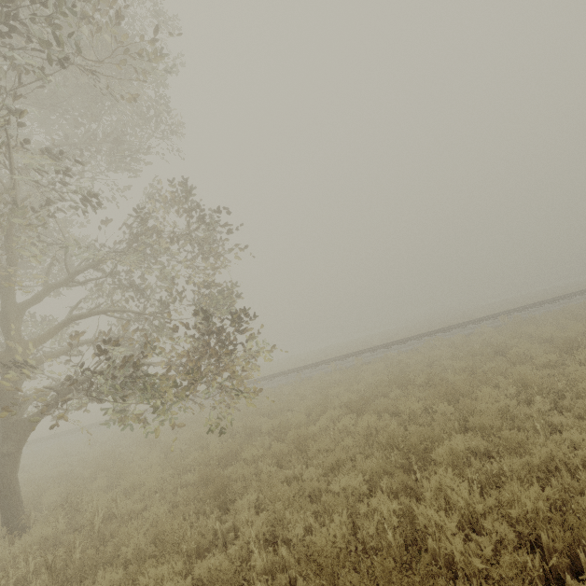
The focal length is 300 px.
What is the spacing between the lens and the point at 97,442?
16.3 m

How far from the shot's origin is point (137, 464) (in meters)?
10.4

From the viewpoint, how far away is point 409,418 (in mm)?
7923

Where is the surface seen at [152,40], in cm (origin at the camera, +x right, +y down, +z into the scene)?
(-282, -506, 599)

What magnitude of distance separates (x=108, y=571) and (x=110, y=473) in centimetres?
607

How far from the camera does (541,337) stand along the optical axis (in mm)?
12191

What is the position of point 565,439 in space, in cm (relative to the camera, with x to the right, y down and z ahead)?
(458, 248, 505)

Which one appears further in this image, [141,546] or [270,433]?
[270,433]

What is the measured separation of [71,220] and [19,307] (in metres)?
6.76

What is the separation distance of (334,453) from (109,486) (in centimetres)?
787

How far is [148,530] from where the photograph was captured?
18.2 feet

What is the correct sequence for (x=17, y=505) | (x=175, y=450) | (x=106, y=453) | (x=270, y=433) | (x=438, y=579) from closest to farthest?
(x=438, y=579) → (x=17, y=505) → (x=270, y=433) → (x=175, y=450) → (x=106, y=453)

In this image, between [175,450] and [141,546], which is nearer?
[141,546]

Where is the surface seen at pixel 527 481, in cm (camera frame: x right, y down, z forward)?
(342, 274, 436)

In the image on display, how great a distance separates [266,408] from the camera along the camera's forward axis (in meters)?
12.8

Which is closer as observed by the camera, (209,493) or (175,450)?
(209,493)

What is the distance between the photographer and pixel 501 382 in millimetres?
8567

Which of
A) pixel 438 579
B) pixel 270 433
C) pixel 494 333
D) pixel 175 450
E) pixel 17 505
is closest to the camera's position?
pixel 438 579

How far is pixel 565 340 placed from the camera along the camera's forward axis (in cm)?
1024

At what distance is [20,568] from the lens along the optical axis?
538cm

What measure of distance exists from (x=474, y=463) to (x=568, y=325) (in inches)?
506

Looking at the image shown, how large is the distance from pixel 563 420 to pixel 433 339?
15404mm

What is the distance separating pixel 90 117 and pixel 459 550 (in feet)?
44.4
